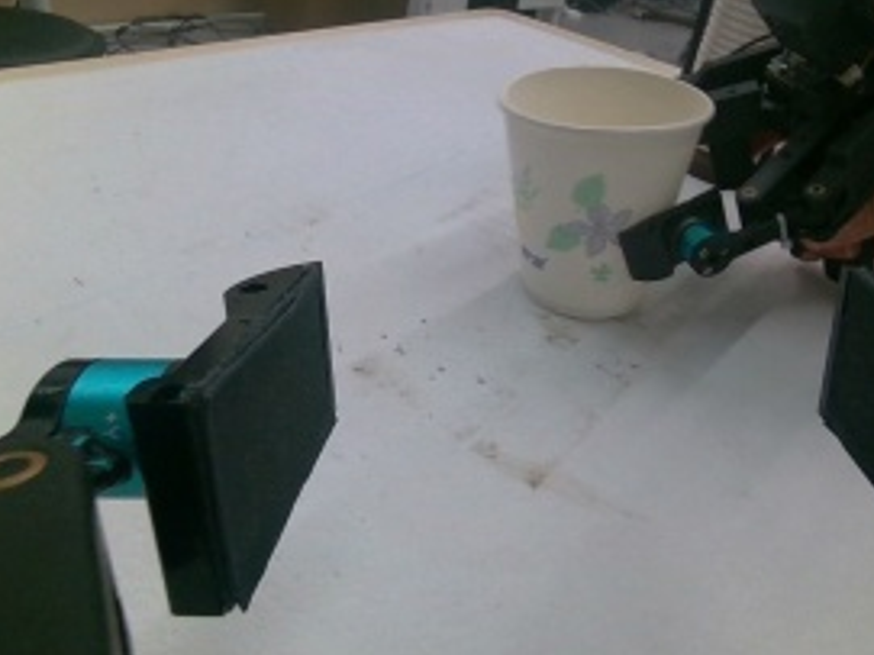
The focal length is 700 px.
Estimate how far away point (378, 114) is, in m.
0.427
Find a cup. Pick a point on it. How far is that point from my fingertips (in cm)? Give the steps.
Where the fingertips would meet: at (575, 346), depth: about 11.4 cm
Cup: at (588, 179), depth: about 24.5 cm
Ahead = object depth - fingertip depth = 24.5 - 11.4 = 13.1 cm
Right of the fingertips: about 1.6 cm
Down from the fingertips: about -5.0 cm
Total distance = sqrt(ahead^2 + right^2 + down^2) = sqrt(13.1^2 + 1.6^2 + (-5.0)^2) = 14.1 cm
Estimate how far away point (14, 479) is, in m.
0.061
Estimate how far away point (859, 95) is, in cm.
25.3
